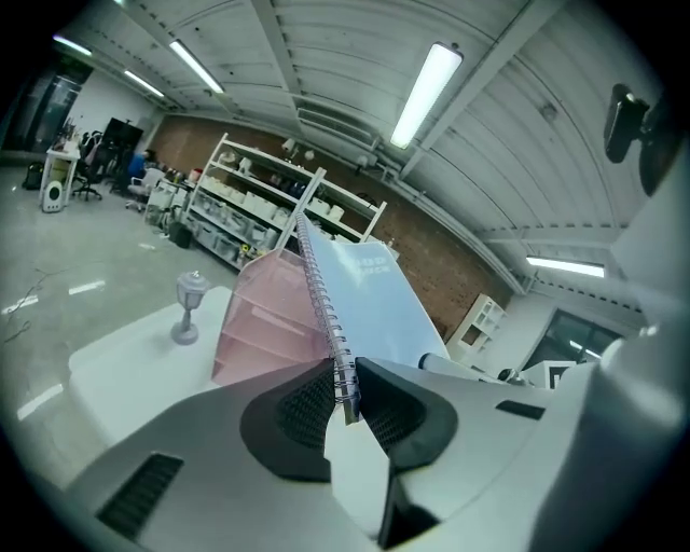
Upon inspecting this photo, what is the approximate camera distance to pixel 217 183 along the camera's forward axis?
203.6 centimetres

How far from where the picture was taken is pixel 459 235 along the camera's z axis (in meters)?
2.54

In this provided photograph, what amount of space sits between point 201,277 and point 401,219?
2926 millimetres

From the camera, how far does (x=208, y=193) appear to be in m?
2.11

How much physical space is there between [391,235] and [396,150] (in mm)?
1379

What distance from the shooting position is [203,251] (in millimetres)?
2284

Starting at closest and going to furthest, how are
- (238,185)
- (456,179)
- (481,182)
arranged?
(481,182), (456,179), (238,185)

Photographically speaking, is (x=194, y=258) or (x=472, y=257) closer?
(x=194, y=258)

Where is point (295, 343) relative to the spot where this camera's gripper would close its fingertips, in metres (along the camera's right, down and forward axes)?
(-0.094, 0.065, 0.171)

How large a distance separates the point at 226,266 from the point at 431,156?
3322mm

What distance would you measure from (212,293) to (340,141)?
2.63 m

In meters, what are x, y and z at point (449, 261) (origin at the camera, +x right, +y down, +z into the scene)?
(2.011, -0.333, 2.779)

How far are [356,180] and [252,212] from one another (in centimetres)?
179.0

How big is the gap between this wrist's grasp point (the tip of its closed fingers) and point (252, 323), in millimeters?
222

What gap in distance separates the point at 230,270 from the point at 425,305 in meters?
3.52

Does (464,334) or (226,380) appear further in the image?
(464,334)

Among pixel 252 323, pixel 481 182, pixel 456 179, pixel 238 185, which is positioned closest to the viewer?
pixel 252 323

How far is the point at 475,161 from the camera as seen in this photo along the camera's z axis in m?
1.34

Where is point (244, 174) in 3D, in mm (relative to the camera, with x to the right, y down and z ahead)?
(-1499, -1593, 2001)

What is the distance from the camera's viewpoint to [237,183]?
2492 mm

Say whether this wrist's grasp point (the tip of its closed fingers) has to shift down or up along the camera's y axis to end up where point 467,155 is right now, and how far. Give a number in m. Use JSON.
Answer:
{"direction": "up", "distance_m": 1.492}

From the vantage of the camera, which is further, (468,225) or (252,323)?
(468,225)

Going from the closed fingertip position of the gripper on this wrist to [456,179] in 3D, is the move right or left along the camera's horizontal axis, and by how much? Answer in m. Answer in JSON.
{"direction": "right", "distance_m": 1.608}

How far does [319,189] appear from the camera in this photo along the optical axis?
96.14 inches

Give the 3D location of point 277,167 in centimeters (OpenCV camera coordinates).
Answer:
(-106.3, -181.1, 224.5)

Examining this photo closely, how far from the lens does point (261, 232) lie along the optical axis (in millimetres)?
2096

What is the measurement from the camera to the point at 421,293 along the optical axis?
289.7 centimetres
